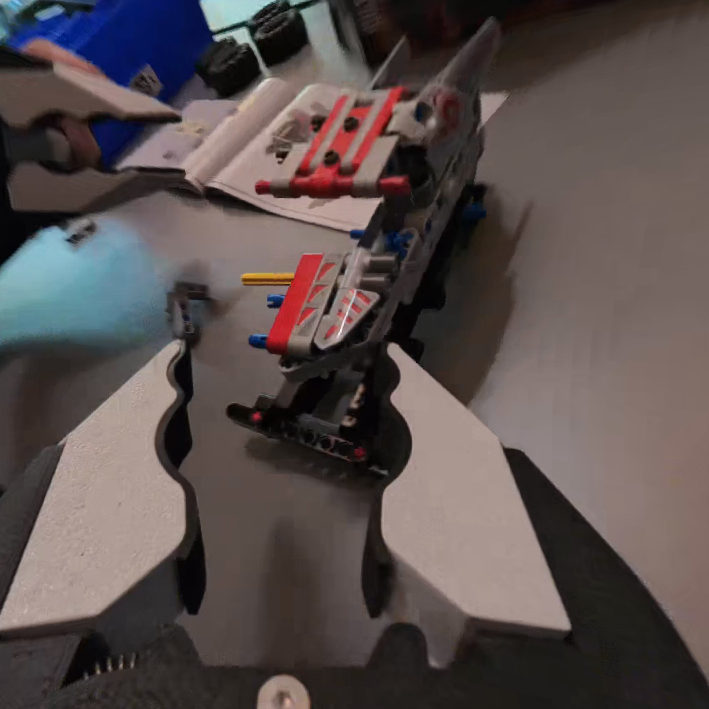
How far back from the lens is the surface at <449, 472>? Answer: That's 8.7 centimeters.
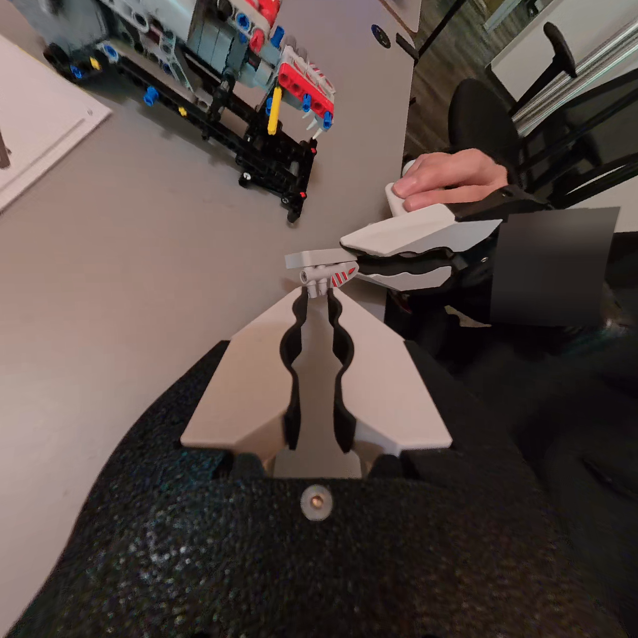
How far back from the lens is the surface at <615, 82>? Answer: That's 106.0 centimeters.
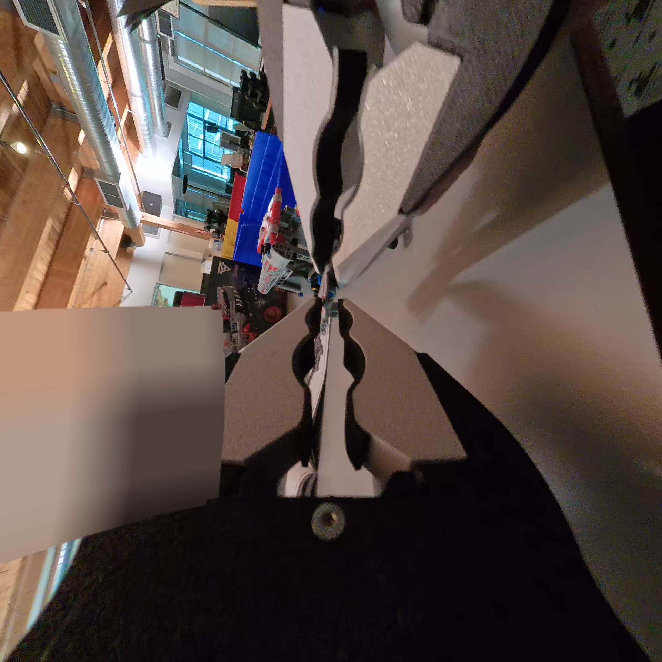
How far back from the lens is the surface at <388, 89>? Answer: That's 8.1 centimeters.
